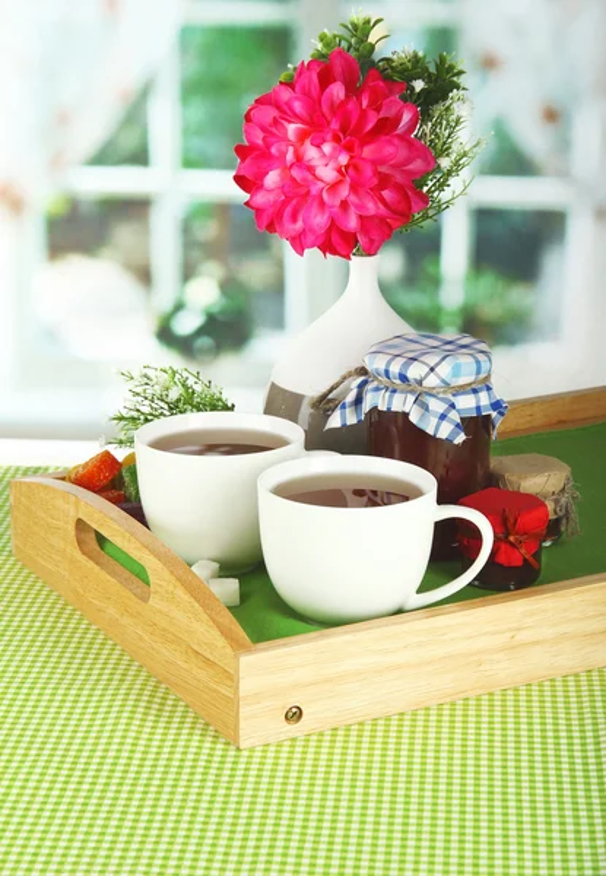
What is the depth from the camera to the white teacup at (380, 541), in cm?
89.9
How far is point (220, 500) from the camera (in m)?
0.999
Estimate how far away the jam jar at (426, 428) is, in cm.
103.8
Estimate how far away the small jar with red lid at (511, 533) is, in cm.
98.1
